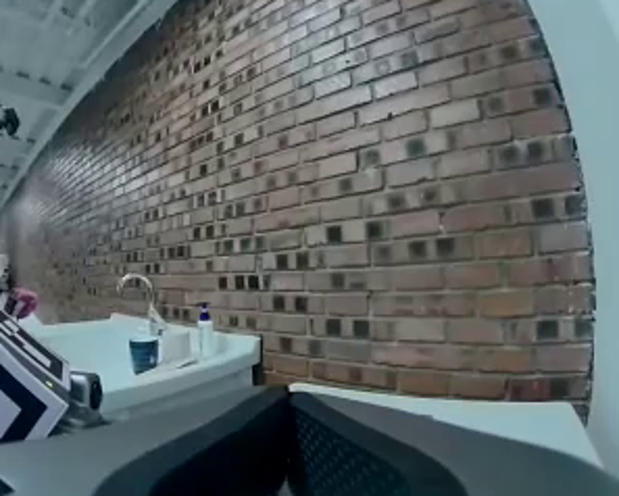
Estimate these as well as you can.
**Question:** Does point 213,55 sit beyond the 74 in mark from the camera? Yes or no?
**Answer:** no

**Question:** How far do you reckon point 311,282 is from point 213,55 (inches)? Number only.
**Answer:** 40.8

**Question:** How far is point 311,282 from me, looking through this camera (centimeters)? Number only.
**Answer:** 86.2

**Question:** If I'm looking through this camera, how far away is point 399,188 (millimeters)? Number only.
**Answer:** 742

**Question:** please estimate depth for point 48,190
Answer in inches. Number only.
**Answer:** 96.2

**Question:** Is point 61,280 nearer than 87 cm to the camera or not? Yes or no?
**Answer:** no

